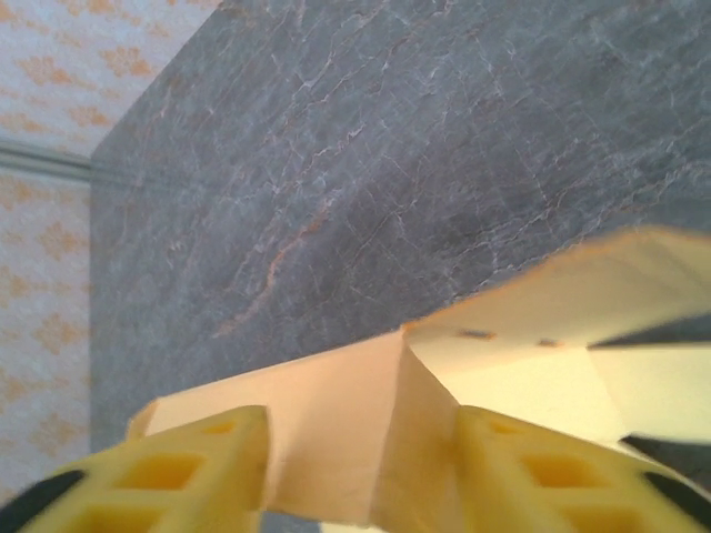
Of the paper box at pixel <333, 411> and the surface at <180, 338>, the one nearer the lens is the paper box at pixel <333, 411>.
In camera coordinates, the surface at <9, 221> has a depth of 63 centimeters.
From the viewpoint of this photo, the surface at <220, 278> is 38 centimeters away.
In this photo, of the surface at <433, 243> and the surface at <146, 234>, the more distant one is the surface at <146, 234>.
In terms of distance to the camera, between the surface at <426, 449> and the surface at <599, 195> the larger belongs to the surface at <599, 195>.
